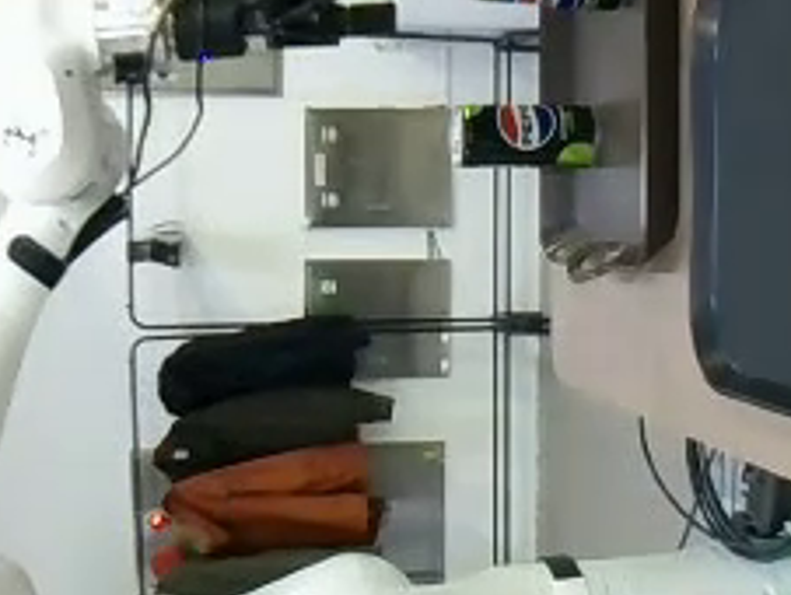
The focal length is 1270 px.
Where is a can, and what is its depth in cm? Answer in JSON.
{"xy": [519, 134], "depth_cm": 98.2}
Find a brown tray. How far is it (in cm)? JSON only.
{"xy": [603, 61], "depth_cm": 99.0}
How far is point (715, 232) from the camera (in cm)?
78.6
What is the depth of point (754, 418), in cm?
74.7
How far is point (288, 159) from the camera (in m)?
4.002
